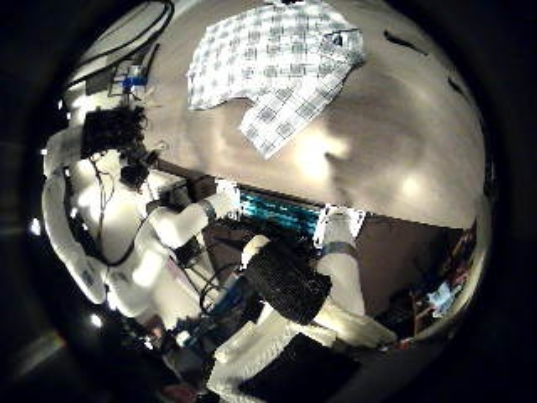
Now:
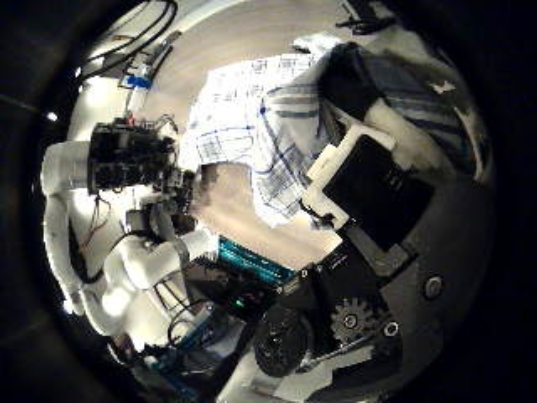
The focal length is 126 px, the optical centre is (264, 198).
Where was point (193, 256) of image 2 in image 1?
[218, 214]
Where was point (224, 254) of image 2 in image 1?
[245, 212]
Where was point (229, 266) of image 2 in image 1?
[251, 221]
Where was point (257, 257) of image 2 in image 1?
[276, 204]
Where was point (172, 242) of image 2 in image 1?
[197, 203]
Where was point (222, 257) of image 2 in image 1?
[244, 215]
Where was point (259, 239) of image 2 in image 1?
[275, 176]
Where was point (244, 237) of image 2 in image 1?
[262, 178]
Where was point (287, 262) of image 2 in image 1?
[303, 192]
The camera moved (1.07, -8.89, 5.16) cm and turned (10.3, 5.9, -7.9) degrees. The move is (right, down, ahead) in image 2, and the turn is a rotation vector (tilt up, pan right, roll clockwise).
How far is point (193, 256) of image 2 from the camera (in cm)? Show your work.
In image 1: (218, 214)
Lens distortion: too large to triangulate
Estimated depth ≈ 37.9 cm
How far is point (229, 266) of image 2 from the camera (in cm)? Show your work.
In image 1: (251, 221)
Lens distortion: too large to triangulate
Estimated depth ≈ 46.6 cm
